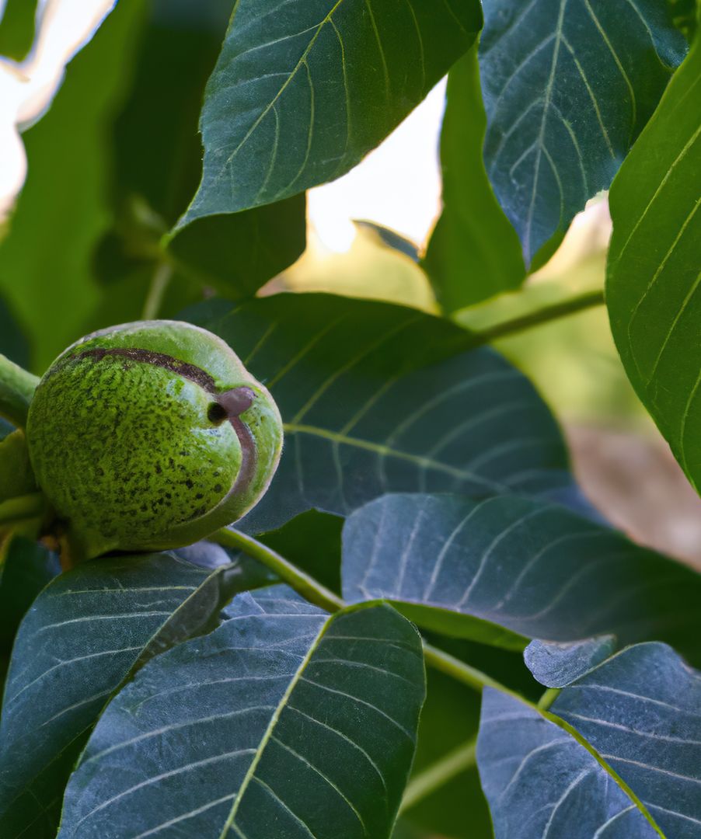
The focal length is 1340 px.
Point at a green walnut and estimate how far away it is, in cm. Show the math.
Location: (150, 436)
Opposite edges: (29, 449), (281, 423)
Size in pixels = √((281 - 29)² + (449 - 423)²) = 253 px
Real size ≈ 4.5 cm
Distance = focal length × real size / size in pixels = 1340 × 4.5 / 253 = 23.8 cm
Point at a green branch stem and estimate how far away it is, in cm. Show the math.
Location: (337, 604)
Opposite edges: (217, 533), (526, 701)
Size in pixels = √((526 - 217)² + (701 - 533)²) = 352 px
Real size ≈ 7.0 cm
Distance = focal length × real size / size in pixels = 1340 × 7.0 / 352 = 26.6 cm
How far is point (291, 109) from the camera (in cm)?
24.5
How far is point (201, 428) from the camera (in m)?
0.236
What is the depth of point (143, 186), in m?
0.375
